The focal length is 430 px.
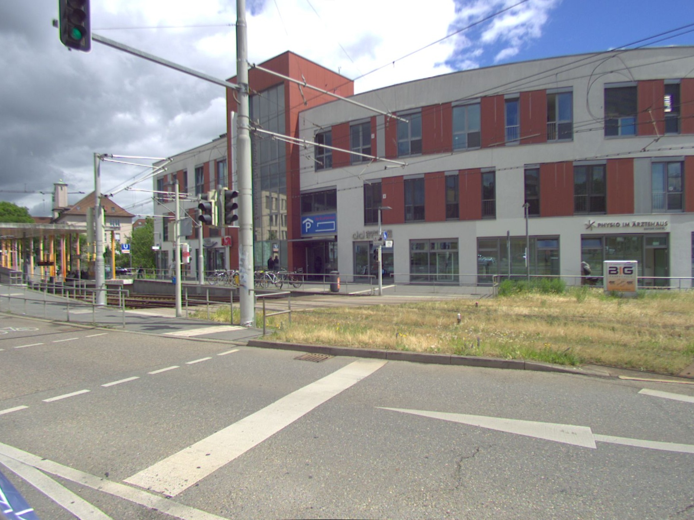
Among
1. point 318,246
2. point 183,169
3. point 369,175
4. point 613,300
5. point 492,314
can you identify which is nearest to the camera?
point 492,314

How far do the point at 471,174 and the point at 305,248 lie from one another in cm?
1294

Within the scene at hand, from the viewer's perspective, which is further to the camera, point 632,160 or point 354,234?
point 354,234

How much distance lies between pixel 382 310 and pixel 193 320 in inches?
227

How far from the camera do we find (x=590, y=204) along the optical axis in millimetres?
23888

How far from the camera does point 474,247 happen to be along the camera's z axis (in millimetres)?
25389

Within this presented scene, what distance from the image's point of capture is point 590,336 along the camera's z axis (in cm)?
847

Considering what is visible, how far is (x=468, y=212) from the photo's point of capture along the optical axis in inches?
1003

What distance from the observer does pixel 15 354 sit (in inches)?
295

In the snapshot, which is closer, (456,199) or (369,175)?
(456,199)

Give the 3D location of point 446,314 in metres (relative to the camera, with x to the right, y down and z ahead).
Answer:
(2.88, 1.53, 12.67)

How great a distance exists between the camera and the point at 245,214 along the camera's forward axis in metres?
10.5

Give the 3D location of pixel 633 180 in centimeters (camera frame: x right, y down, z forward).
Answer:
(1509, -410, 2341)

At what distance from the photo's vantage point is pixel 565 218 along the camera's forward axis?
24.0m

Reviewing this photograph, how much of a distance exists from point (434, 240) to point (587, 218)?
8.14 m

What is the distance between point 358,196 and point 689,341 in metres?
22.3

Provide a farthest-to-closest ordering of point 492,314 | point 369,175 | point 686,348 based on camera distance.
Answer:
1. point 369,175
2. point 492,314
3. point 686,348

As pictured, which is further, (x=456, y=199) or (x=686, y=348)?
(x=456, y=199)

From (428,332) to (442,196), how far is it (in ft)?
59.3

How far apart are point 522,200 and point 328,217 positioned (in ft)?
40.7

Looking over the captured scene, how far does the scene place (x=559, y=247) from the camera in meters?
24.2

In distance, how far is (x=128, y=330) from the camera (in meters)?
10.1

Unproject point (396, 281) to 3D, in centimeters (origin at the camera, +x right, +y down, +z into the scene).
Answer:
(312, 133, 2734)
